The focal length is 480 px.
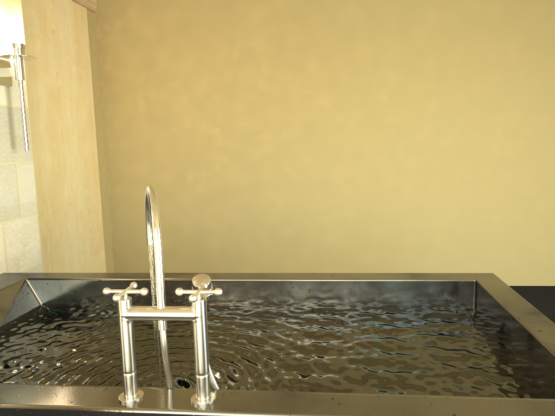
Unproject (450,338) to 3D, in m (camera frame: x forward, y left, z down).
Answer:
(1.59, -0.57, 0.46)

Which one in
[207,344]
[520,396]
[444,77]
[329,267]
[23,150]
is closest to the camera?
[207,344]

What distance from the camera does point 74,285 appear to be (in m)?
2.05

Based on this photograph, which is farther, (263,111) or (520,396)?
(263,111)

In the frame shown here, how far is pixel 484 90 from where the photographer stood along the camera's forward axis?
4.02 meters

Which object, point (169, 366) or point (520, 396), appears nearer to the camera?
point (169, 366)

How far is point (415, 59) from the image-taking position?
4055mm

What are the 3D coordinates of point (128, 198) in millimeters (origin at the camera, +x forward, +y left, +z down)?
(4491, 1395, -20)

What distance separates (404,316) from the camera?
1801 mm

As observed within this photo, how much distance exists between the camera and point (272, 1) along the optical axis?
413cm

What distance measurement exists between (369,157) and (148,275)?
2.62m

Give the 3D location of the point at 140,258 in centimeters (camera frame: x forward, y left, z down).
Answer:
(455, 130, 55)

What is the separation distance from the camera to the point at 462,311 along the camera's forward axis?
1.84 meters

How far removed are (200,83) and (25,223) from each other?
208 centimetres

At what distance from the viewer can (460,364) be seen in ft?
4.64

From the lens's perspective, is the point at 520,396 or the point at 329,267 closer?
the point at 520,396

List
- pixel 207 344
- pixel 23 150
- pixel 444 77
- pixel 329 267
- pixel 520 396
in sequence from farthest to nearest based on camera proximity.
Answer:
1. pixel 329 267
2. pixel 444 77
3. pixel 23 150
4. pixel 520 396
5. pixel 207 344

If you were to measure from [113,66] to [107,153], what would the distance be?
787mm

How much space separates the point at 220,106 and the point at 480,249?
2.61m

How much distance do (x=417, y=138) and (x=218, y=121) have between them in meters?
1.75

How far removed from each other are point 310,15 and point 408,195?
1.76 m

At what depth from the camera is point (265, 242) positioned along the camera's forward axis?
4.40 m

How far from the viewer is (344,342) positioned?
1591mm
